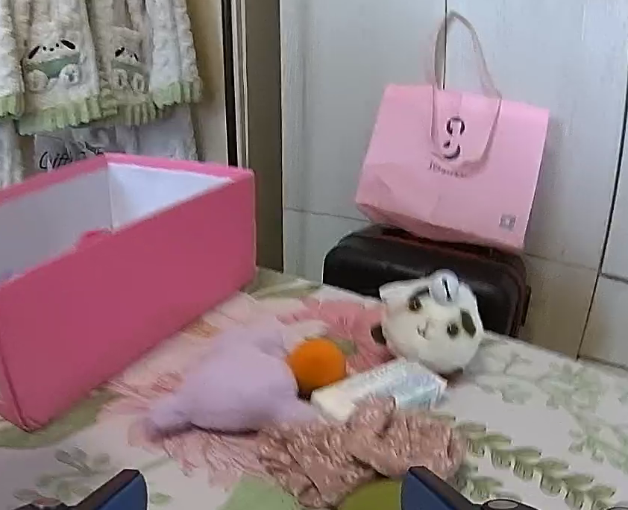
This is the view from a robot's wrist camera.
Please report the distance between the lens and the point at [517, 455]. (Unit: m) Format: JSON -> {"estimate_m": 0.323}
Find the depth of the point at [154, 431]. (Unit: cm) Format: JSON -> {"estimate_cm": 33.2}
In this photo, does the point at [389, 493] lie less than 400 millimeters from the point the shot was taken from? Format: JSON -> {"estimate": true}
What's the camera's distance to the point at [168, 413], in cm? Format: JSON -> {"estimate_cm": 32.1}
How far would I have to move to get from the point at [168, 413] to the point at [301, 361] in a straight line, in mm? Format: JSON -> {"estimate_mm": 93}
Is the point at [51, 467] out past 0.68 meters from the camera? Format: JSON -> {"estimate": false}
